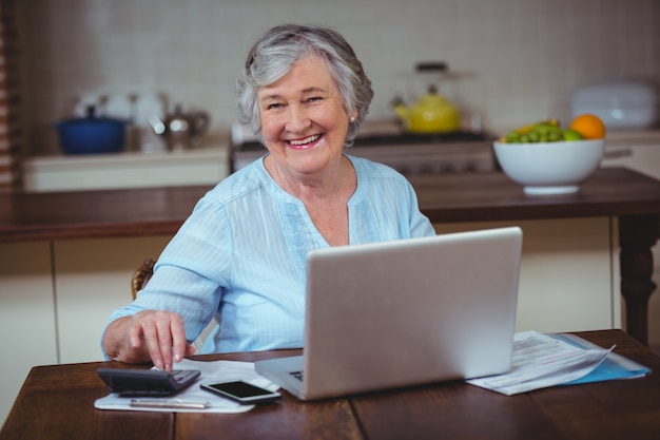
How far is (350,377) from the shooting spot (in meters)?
1.45

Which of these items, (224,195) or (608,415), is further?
(224,195)

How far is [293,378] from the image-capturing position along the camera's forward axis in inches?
60.7

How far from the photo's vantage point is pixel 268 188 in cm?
203

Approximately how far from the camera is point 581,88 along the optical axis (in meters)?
4.80

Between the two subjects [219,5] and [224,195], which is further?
[219,5]

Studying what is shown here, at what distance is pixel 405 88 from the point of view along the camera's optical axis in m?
5.00

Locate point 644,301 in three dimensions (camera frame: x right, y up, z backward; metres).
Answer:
(0.88, -0.23, -2.79)

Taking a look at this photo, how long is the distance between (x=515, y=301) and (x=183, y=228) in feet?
2.43

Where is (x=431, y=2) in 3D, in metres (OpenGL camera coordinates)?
(0.51, 1.08, -4.96)

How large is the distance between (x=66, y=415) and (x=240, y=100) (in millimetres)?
782

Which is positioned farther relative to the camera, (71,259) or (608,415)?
(71,259)

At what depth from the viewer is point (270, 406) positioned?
4.83ft

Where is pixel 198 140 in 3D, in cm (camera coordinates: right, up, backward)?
(-62, 37, -467)

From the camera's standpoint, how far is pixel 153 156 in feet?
14.4

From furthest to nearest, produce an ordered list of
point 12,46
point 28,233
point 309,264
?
point 12,46, point 28,233, point 309,264

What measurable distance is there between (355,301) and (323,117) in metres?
0.66

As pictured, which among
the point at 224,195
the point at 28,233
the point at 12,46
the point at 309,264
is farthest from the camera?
the point at 12,46

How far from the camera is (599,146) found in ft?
9.01

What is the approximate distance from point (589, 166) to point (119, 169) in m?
2.34

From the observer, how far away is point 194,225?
195 cm

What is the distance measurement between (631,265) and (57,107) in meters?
3.13

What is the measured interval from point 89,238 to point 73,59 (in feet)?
8.14
